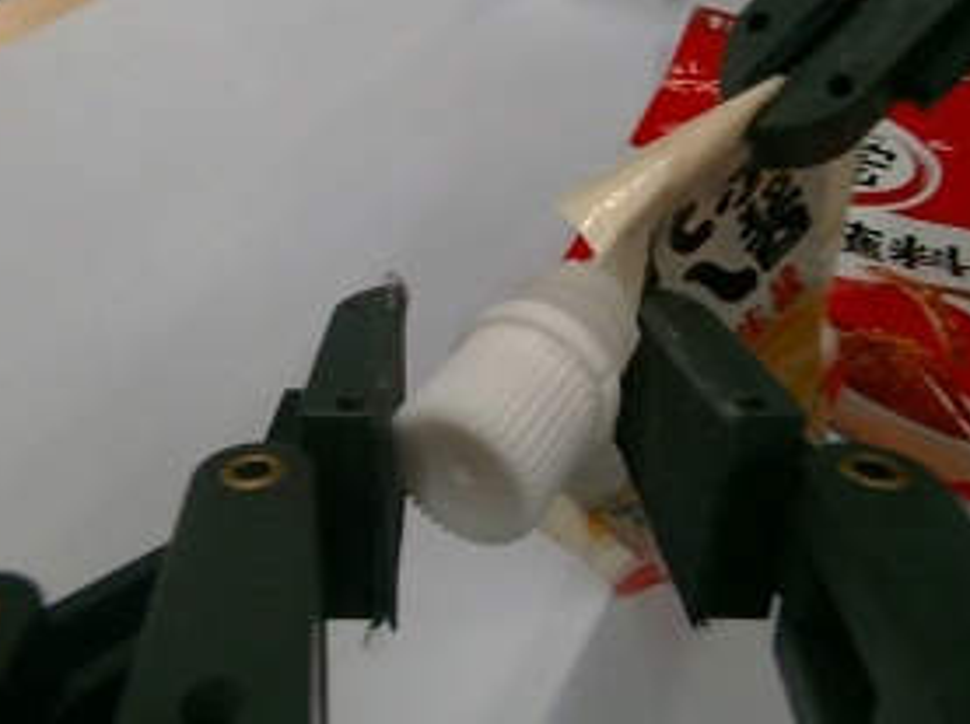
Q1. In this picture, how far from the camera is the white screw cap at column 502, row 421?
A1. 7.7 cm

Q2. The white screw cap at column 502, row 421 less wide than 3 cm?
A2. yes

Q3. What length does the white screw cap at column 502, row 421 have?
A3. 3.5 cm

